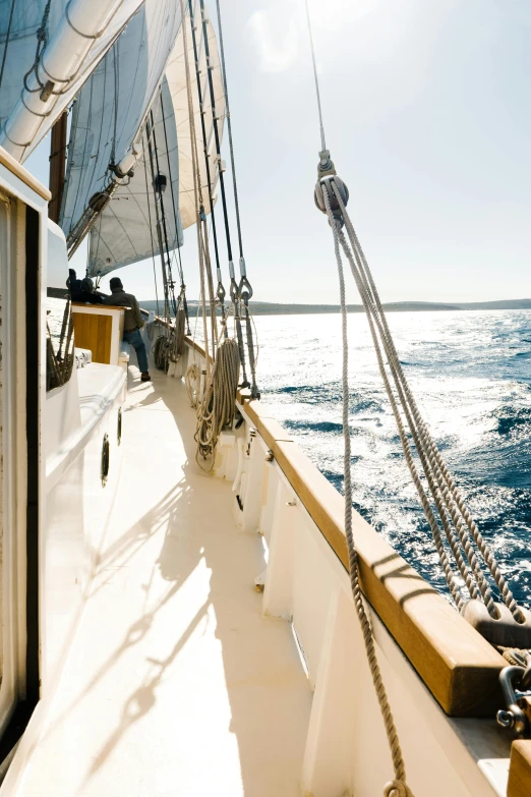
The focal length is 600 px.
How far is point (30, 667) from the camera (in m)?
2.545
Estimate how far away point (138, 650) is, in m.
3.173
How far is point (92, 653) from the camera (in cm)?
313.5
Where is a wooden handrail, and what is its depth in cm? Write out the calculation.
Position in the image: (391, 585)
Edge pixels: (186, 338), (494, 710)
Span in the image = sqrt((494 - 186)^2 + (710 - 338)^2) = 483 px
True span ≈ 179.5 cm
Distance = focal length * true span / span in the image = 600 * 179.5 / 483 = 223.0 cm
